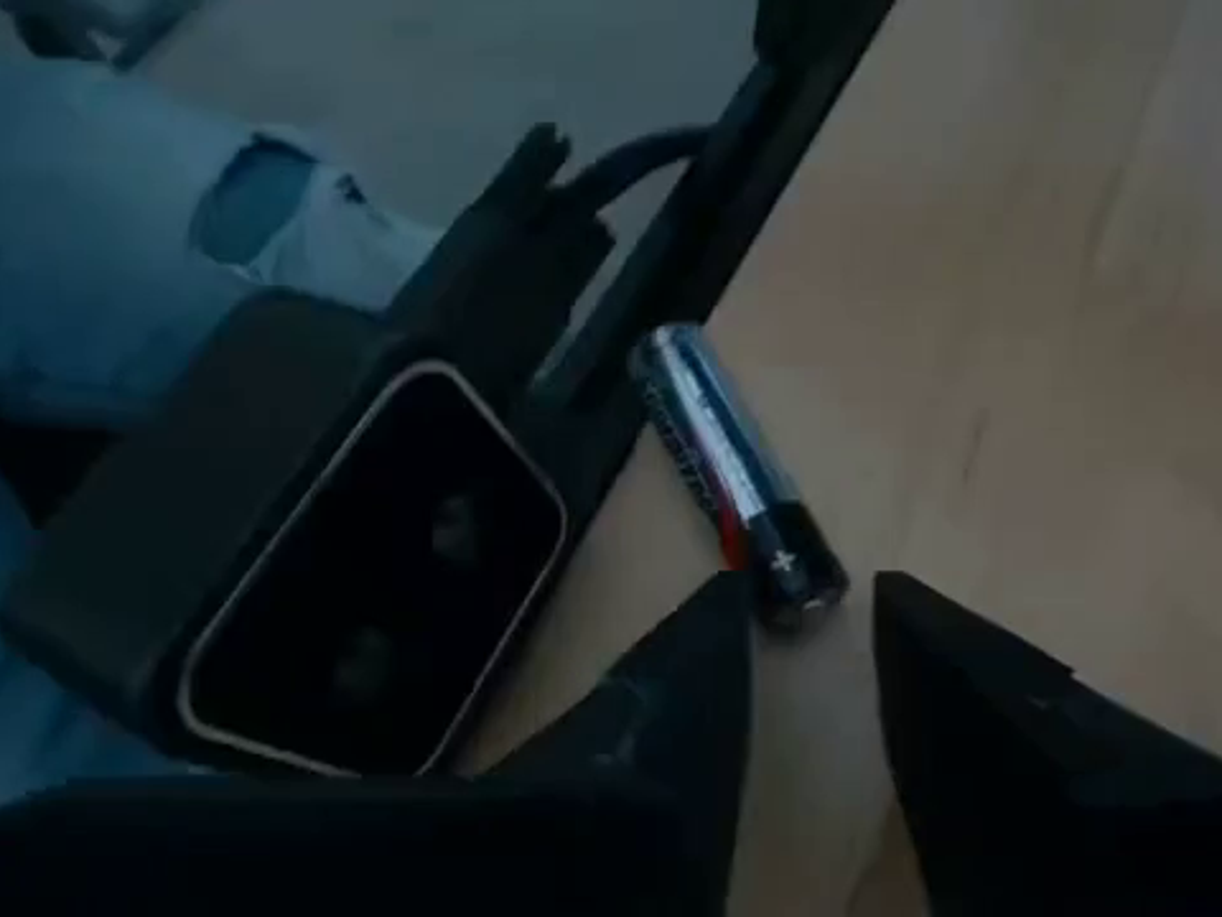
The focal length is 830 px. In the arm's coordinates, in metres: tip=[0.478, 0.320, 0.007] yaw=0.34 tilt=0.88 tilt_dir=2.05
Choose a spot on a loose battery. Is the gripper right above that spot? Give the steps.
Loose battery: at (737, 477)
Going straight down, the gripper lands at: (806, 616)
Offset right in the image ≈ -0.009 m
Offset up in the image ≈ 0.020 m
Image right, in the arm's axes = (cos(yaw), sin(yaw)) = (cos(0.34), sin(0.34)) = (0.943, 0.333)
Image up, in the arm's axes = (-sin(yaw), cos(yaw)) = (-0.333, 0.943)
Move = offset right × image right + offset up × image up = -0.009 × (0.943, 0.333) + 0.020 × (-0.333, 0.943) = (-0.015, 0.016) m
Goal = tip + move = (0.478, 0.320) + (-0.015, 0.016) = (0.463, 0.336) m
Length of the move = √((-0.015)² + 0.016²) = 0.022 m
Lined up (within 0.02 m)? 0.022 ≥ 0.02, so no
